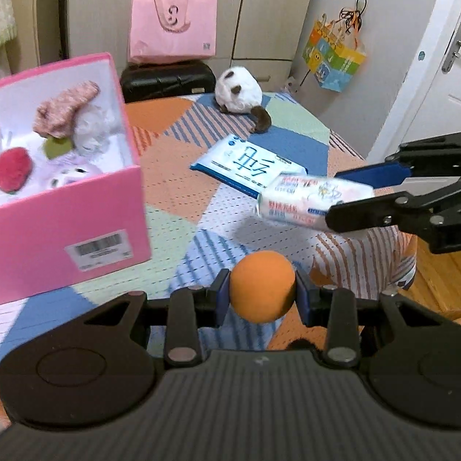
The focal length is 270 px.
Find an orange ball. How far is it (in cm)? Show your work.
Location: (262, 283)
Opposite edges: (262, 251), (262, 323)
Apparent size = 323 - 251 = 72 px
Physical size: about 3.9 cm
Distance from the camera = focal length * physical size / apparent size = 270 * 3.9 / 72 = 14.6 cm
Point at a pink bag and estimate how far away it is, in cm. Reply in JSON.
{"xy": [173, 28], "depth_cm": 75.6}
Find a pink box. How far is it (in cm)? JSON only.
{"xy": [47, 259], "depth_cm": 15.5}
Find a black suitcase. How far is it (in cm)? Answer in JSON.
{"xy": [150, 81], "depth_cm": 79.4}
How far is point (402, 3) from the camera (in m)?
0.618
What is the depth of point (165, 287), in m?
0.217
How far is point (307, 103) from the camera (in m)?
1.238
